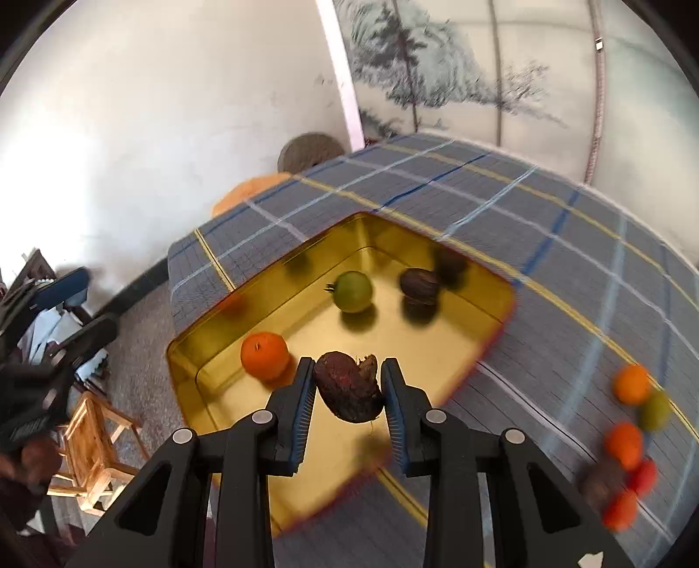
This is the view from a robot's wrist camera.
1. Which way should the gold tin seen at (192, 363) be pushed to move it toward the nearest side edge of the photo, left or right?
Left
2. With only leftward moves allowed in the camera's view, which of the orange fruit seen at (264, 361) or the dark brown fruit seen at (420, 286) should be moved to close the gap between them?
The dark brown fruit
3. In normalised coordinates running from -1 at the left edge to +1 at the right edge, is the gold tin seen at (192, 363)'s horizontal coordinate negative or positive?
Negative
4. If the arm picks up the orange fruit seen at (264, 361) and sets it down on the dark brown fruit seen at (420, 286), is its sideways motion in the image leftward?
No
